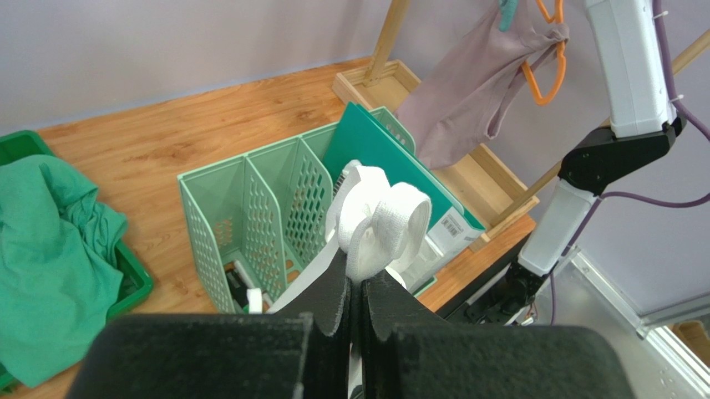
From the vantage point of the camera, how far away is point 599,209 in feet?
2.76

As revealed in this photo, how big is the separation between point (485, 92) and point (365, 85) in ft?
1.43

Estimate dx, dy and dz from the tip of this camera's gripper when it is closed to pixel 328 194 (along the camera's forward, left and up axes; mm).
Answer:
(338, 42, 30)

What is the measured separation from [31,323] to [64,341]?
0.143 ft

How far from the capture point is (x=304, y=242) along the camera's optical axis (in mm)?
621

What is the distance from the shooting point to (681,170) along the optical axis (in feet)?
2.29

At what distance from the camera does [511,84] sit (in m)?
0.64

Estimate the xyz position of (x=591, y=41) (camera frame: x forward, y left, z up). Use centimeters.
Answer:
(72.1, -46.8, 32.8)

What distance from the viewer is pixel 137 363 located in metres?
0.03

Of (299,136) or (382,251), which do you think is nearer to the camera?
(382,251)

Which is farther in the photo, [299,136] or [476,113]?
[476,113]

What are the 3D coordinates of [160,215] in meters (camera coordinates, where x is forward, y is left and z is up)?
(0.656, 0.367, -0.024)

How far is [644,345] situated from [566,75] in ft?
2.08

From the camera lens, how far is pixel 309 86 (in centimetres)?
96.5

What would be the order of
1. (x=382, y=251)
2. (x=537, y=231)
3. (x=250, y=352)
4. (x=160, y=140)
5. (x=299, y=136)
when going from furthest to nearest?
(x=160, y=140), (x=537, y=231), (x=299, y=136), (x=382, y=251), (x=250, y=352)

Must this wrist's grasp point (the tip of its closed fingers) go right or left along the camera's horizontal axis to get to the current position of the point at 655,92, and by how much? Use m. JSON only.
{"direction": "right", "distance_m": 0.332}

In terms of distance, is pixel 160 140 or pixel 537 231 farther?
pixel 160 140

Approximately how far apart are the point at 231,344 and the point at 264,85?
970 millimetres

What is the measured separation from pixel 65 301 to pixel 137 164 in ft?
1.02

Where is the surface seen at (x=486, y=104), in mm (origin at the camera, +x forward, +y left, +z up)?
(670, -236, 184)

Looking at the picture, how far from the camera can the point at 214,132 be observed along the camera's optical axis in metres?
0.79

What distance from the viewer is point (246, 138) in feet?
2.66

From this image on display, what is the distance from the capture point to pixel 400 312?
0.261 ft

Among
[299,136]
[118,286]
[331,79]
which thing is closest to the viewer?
[299,136]

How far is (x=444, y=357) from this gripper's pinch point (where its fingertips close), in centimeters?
11.8

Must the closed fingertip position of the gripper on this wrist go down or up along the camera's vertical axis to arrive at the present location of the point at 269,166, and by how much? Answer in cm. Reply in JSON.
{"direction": "up", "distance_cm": 6.9}

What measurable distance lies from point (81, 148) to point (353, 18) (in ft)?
2.34
